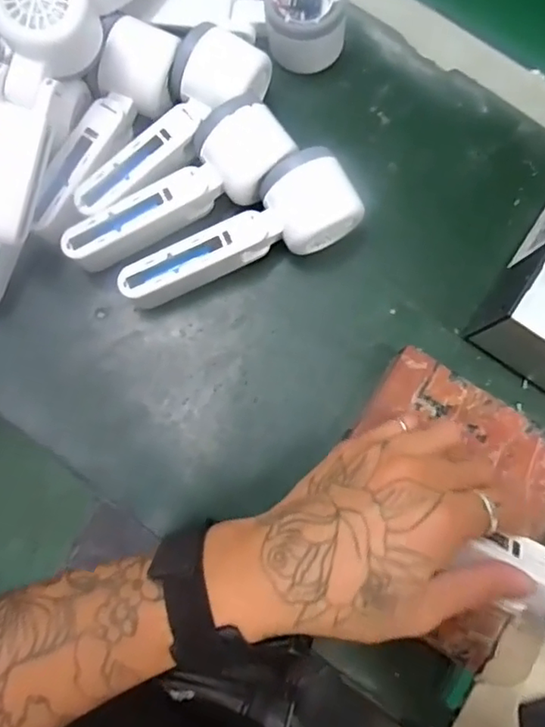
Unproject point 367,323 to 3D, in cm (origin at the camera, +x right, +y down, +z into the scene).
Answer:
(6.7, -2.9, 41.1)

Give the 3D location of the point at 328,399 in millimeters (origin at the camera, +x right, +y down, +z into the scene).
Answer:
(39, 23, 404)

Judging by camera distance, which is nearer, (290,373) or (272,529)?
(272,529)

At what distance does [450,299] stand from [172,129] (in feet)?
0.745

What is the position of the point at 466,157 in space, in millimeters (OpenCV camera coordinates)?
(147, -156, 429)

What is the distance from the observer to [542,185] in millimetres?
427

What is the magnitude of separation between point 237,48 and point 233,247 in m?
0.136

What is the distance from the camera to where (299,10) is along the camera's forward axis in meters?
0.392

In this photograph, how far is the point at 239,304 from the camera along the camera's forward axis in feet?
1.374

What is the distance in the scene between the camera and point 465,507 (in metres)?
0.287

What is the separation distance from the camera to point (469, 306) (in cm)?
41.7

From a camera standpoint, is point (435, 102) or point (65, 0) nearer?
point (65, 0)

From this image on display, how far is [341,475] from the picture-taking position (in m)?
0.310

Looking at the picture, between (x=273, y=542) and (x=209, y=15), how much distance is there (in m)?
0.360

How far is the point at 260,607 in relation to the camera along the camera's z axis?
287mm

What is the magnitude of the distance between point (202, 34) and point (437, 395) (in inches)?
11.21

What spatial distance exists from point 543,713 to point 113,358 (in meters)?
0.308

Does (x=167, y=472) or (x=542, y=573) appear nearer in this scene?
(x=542, y=573)

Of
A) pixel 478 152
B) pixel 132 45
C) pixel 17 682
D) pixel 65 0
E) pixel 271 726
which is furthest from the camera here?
pixel 271 726

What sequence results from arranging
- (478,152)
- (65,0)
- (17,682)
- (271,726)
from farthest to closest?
(271,726) > (478,152) > (65,0) > (17,682)

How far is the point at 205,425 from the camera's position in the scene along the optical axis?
0.401 m

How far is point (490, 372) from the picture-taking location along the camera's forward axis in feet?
1.349

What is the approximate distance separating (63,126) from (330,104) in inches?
7.75
